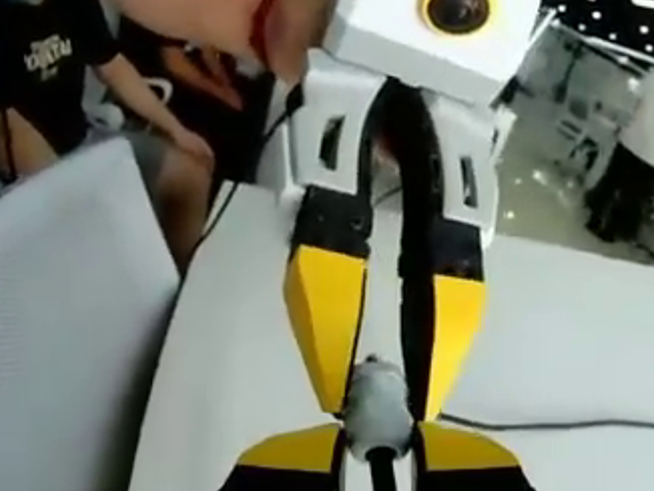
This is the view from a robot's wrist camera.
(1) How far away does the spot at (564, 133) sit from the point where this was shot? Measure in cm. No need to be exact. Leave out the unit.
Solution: 419
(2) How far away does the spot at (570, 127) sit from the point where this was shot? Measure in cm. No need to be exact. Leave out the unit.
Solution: 414
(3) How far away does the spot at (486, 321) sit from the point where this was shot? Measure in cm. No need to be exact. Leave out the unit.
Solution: 50
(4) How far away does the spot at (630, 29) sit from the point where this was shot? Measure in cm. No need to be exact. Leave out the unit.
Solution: 391
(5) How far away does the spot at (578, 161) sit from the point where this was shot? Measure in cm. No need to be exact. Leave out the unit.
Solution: 380
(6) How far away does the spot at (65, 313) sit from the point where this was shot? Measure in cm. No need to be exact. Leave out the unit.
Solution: 27
